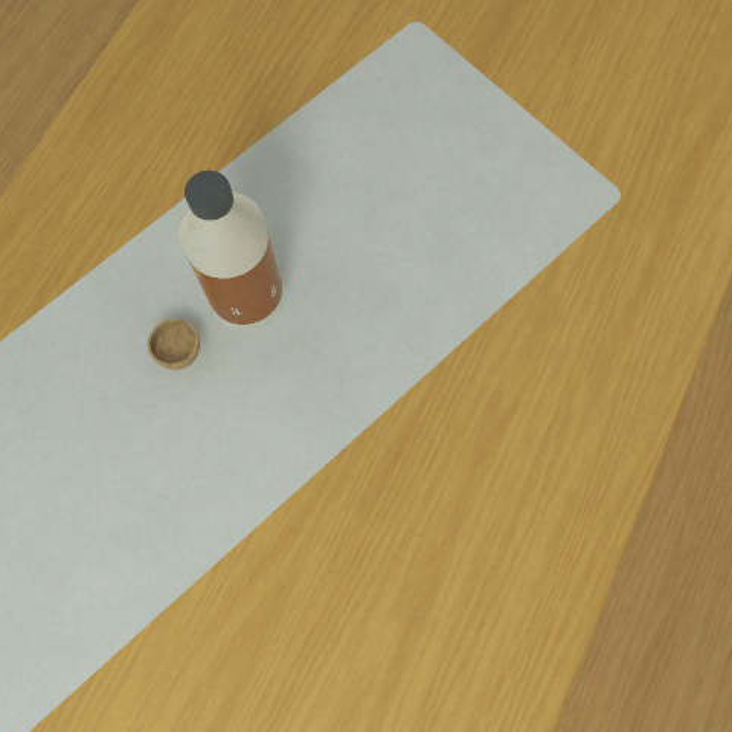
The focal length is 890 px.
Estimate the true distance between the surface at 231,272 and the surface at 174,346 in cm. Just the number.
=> 12
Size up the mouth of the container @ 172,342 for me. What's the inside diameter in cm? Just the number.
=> 4
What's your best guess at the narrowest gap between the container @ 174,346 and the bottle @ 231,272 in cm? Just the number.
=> 2
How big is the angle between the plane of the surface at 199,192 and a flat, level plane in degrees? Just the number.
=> 0
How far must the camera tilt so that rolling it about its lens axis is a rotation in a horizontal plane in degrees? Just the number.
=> 20
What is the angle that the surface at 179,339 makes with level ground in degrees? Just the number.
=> 0
